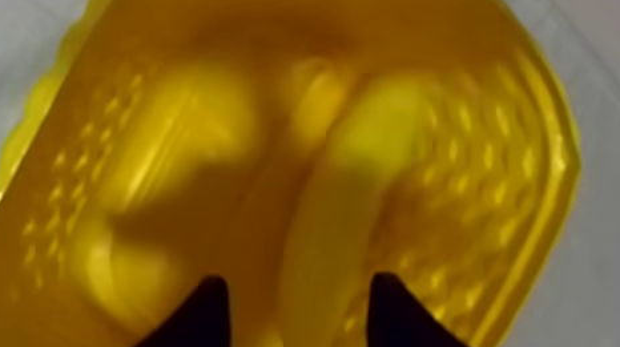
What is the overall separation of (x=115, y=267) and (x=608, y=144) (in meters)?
0.309

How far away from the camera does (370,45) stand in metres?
0.222

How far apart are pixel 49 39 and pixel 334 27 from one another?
134mm

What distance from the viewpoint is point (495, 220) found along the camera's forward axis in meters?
0.207

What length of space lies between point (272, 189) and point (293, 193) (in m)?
0.011

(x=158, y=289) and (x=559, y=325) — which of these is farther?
(x=559, y=325)

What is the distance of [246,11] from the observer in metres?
0.216

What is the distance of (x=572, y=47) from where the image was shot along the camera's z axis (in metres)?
0.291

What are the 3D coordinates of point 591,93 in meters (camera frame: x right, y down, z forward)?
(0.182, -0.054, 0.298)

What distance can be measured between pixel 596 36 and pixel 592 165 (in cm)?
8.6

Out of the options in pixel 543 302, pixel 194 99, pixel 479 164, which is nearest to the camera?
pixel 479 164

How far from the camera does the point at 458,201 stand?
0.722 ft

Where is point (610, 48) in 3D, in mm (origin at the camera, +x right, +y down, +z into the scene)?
(202, -87, 300)

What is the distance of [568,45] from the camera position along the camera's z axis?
290 mm

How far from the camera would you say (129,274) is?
0.237 metres

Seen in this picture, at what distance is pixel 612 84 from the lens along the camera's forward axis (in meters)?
0.303

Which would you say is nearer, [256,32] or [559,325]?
[256,32]
